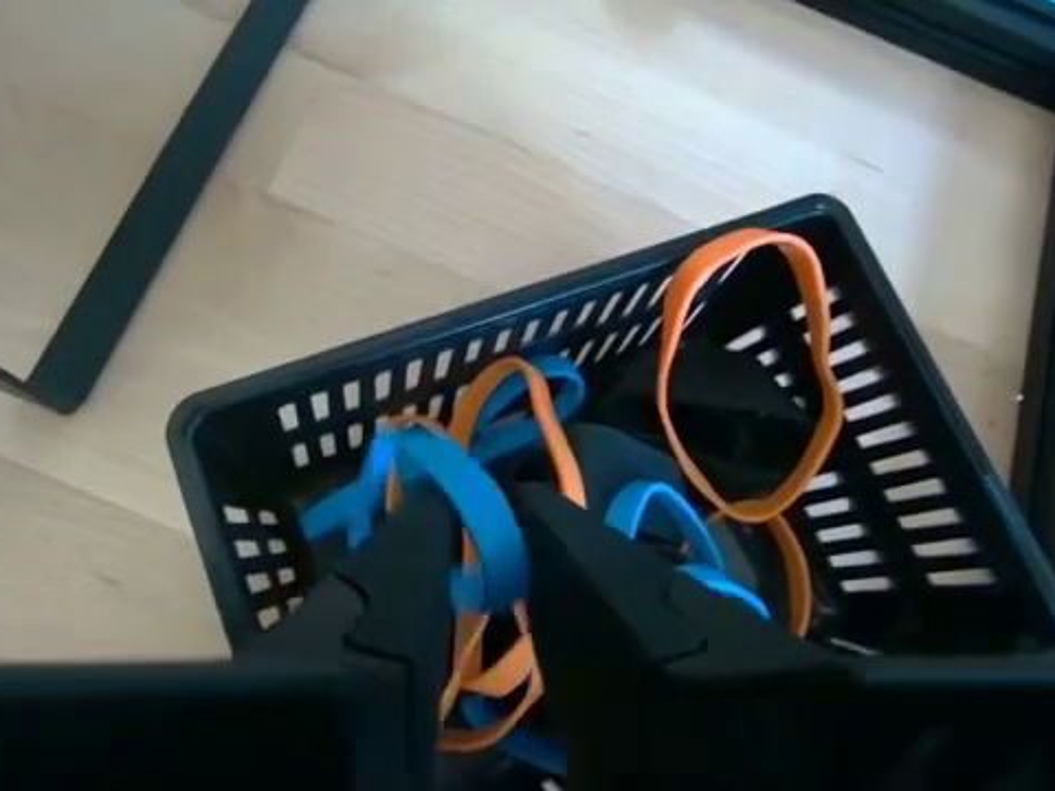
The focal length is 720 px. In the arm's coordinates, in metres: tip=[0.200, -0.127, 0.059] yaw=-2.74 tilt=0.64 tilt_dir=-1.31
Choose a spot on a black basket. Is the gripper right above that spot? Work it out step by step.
Black basket: at (933, 572)
Going straight down, the gripper lands at: (492, 513)
Gap right in the picture ≈ 0.113 m
Gap up in the picture ≈ -0.008 m
Picture right, in the arm's axes = (cos(yaw), sin(yaw)) = (cos(-2.74), sin(-2.74)) = (-0.920, -0.391)
Picture up, in the arm's axes = (-sin(yaw), cos(yaw)) = (0.391, -0.920)
Move = gap right × picture right + gap up × picture up = 0.113 × (-0.920, -0.391) + (-0.008) × (0.391, -0.920) = (-0.107, -0.037) m
Target = tip + move = (0.200, -0.127) + (-0.107, -0.037) = (0.093, -0.164) m
Distance to move = √((-0.107)² + (-0.037)²) = 0.113 m
Lined up (within 0.02 m)? 0.113 ≥ 0.02, so no
